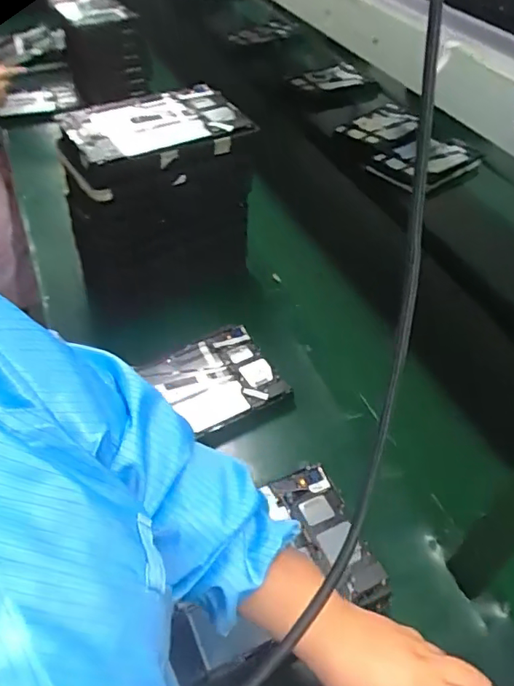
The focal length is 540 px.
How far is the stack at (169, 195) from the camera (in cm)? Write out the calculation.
Edges: (157, 94), (157, 301)
True size ≈ 32.0 cm
Size in the image = 301 − 94 = 207 px
Distance = focal length × true size ÷ size in the image = 540 × 32.0 ÷ 207 = 83.5 cm
